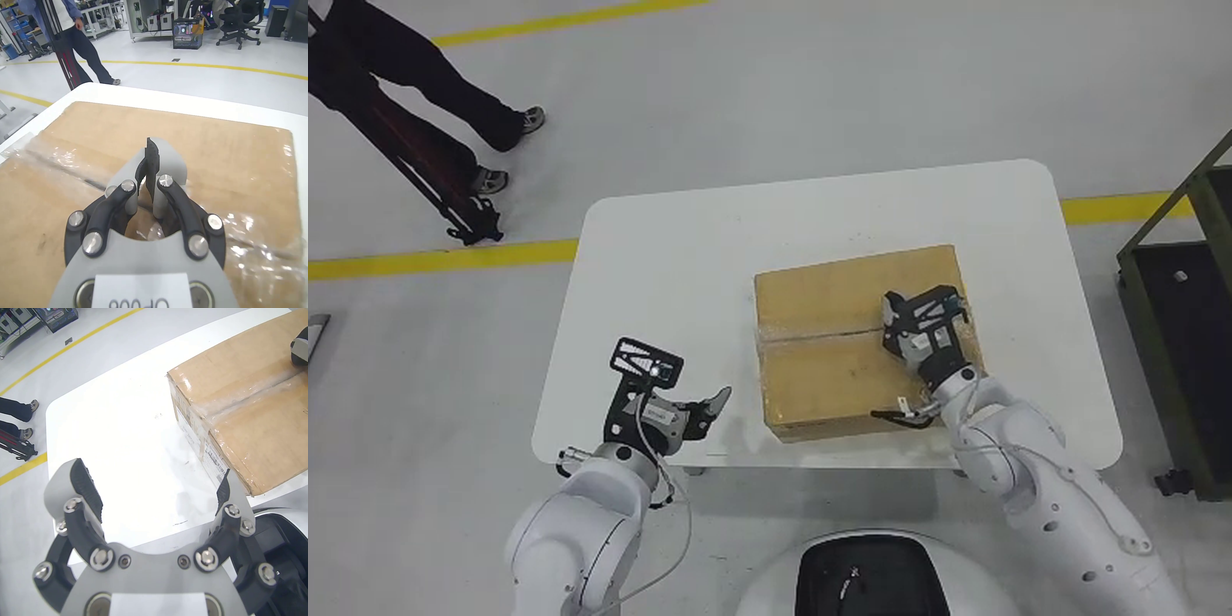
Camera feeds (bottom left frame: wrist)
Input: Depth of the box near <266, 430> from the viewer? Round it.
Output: 17 cm
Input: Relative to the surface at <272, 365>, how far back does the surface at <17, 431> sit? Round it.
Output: 110 cm
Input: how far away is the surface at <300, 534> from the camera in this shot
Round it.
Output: 46 cm
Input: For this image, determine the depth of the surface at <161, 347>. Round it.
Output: 48 cm
